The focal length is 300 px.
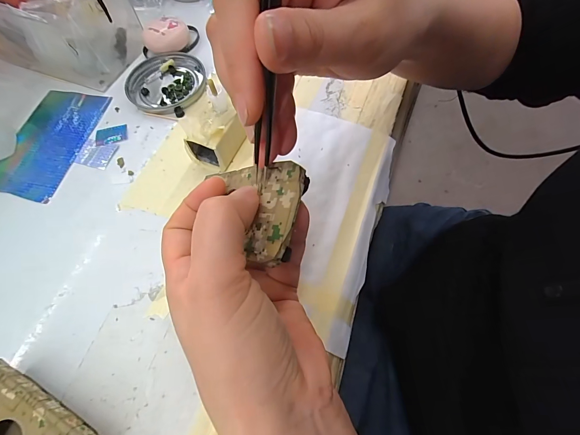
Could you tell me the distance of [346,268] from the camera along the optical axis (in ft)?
0.717

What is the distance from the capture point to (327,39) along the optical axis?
11.6 centimetres

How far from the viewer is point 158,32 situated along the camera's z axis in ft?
1.021

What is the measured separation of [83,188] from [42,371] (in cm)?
14.1

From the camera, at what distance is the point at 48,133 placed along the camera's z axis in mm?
290

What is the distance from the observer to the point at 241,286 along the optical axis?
10.9 centimetres

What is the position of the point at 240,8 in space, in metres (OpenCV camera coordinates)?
(-0.017, -0.073, 0.105)

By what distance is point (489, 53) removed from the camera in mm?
241

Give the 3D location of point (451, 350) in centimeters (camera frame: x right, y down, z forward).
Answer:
(14.2, 11.7, 26.4)

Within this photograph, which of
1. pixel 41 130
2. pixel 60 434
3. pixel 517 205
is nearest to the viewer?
pixel 60 434

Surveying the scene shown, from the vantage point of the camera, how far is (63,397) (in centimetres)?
19.2

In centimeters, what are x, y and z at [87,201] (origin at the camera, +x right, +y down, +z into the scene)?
(-17.2, -1.4, 25.4)

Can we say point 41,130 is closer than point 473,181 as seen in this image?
Yes

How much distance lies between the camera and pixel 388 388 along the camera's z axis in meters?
0.308

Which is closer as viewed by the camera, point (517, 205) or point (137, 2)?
point (137, 2)

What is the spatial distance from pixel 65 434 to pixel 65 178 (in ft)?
0.659

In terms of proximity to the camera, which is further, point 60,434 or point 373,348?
point 373,348

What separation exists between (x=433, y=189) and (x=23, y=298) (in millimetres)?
1159

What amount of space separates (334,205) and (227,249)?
14.2 cm

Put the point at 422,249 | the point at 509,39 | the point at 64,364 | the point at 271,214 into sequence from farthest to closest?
the point at 422,249
the point at 509,39
the point at 64,364
the point at 271,214

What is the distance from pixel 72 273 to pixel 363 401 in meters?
0.292

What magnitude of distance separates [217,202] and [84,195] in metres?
0.202

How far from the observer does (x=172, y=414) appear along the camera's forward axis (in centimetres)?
18.5
